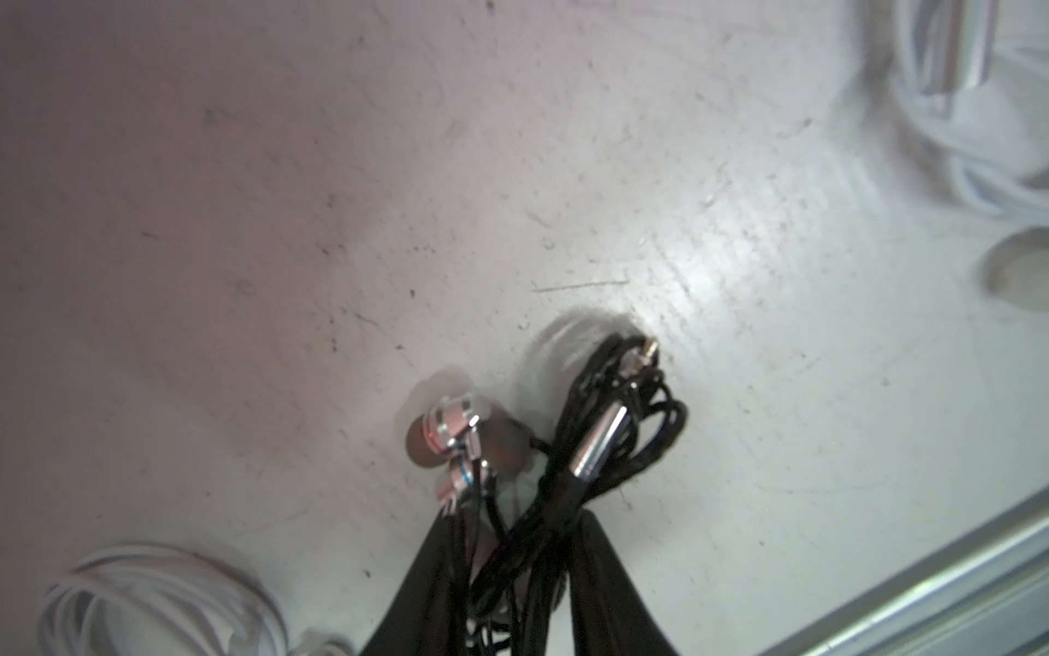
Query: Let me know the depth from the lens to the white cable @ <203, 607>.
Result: Approx. 0.098 m
